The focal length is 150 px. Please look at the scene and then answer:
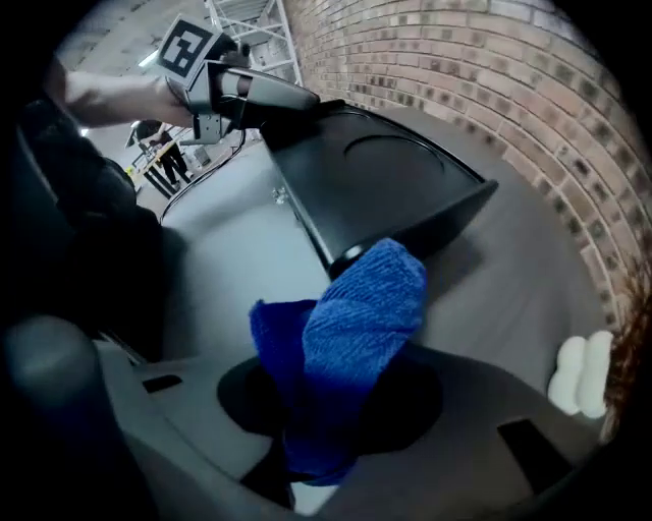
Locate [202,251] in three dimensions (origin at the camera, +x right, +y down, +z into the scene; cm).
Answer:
(-18.9, -0.7, 19.5)

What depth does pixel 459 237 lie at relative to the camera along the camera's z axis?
0.530 ft

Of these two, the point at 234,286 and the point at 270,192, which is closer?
the point at 234,286

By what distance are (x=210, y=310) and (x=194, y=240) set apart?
138mm

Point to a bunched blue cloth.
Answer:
[356,314]

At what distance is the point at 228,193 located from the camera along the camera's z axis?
261 millimetres

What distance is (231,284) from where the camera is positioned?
16.4 cm

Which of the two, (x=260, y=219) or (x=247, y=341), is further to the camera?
(x=260, y=219)

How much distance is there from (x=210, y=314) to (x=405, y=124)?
65.8 cm

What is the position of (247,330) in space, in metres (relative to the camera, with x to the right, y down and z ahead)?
(-0.082, 0.075, 0.138)

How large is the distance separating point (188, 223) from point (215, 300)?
0.644ft

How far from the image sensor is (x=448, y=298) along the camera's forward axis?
0.429 ft

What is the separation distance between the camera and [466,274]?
13.9 cm

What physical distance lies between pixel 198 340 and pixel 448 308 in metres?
0.28

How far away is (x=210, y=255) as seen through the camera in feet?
0.62

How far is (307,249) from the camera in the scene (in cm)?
17.6

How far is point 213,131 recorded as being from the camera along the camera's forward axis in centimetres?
13.0

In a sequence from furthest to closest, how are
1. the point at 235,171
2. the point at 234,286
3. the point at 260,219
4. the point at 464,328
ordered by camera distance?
1. the point at 235,171
2. the point at 260,219
3. the point at 234,286
4. the point at 464,328
